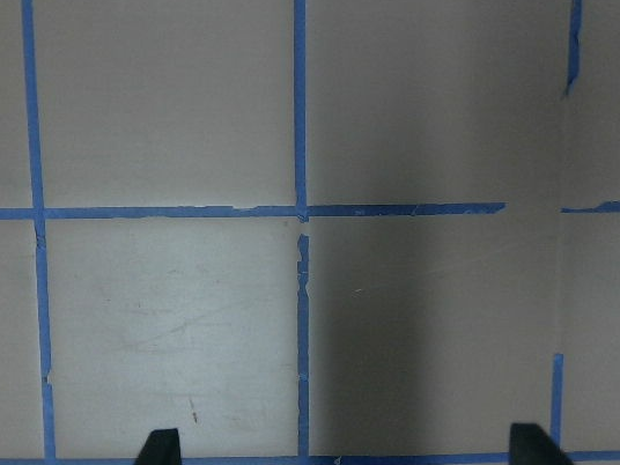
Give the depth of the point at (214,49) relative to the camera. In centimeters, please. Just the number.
47.7
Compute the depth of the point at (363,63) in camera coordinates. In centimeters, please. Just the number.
48.2
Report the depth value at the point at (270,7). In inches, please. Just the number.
18.7
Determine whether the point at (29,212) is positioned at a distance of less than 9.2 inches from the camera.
nope
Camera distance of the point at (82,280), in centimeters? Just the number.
49.1
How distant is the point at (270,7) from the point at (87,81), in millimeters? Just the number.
176
